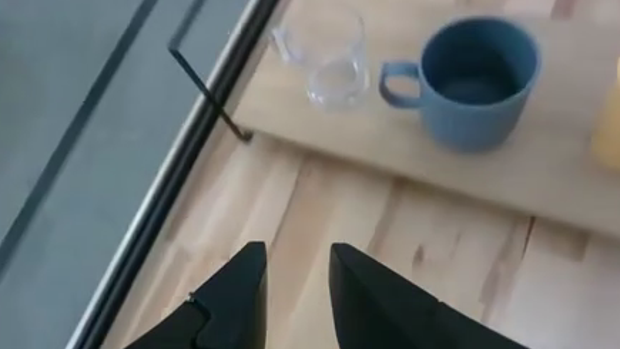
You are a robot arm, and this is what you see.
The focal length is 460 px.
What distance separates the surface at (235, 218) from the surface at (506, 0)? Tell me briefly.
It comes to 0.39 m.
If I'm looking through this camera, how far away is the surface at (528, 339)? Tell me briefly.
Roughly 0.41 m.
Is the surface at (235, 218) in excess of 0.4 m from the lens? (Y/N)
Y
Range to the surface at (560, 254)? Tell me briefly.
Around 0.43 m.
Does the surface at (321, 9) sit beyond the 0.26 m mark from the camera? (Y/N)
Y
